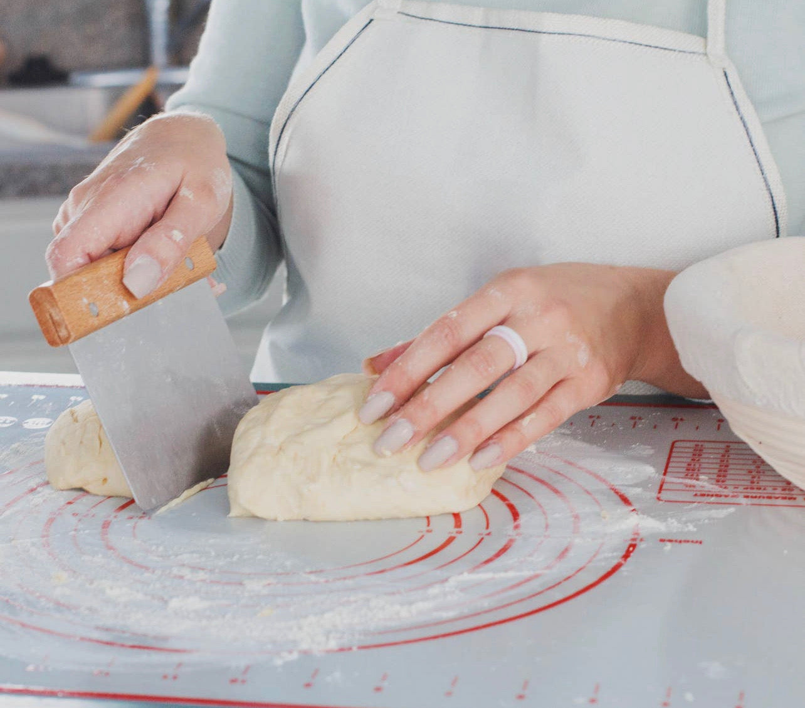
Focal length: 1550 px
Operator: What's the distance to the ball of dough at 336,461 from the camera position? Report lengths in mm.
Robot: Approx. 867 millimeters
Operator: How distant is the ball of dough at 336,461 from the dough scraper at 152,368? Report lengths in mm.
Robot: Approx. 117 millimeters
